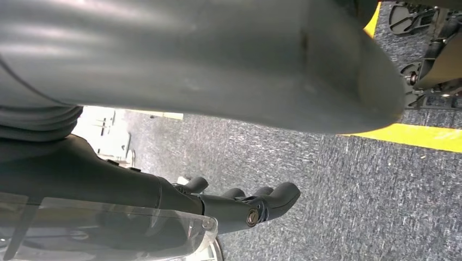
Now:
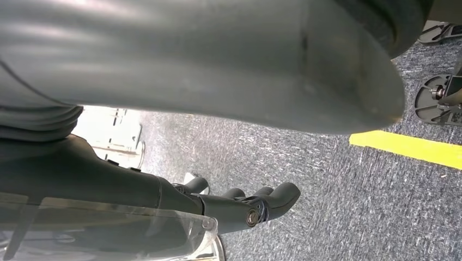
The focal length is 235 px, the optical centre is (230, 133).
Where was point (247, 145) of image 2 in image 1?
[238, 145]
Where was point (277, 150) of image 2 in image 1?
[267, 146]
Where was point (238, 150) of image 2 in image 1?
[229, 150]
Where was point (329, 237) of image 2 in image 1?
[323, 226]
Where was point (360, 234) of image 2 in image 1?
[351, 219]
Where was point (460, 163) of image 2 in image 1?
[437, 143]
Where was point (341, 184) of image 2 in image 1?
[330, 173]
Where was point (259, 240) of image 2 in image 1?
[255, 237]
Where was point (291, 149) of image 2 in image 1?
[280, 145]
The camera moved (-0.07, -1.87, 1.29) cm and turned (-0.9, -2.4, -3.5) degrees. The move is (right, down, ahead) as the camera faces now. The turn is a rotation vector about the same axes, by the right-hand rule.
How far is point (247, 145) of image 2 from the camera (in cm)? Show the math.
Same point in image 1: (238, 145)
Lens distortion: small
With the camera's turn undone = (238, 145) rotated by (0.9, 2.4, 3.5) degrees = (247, 142)
Parallax in y = 142 − 145 = -3 px, too small to triangulate
Estimated depth ≈ 117.6 cm
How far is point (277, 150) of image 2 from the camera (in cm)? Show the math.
Same point in image 1: (267, 146)
Lens distortion: small
With the camera's turn undone = (267, 146) rotated by (0.9, 2.4, 3.5) degrees = (276, 145)
Parallax in y = 145 − 150 = -5 px, too small to triangulate
Estimated depth ≈ 97.9 cm
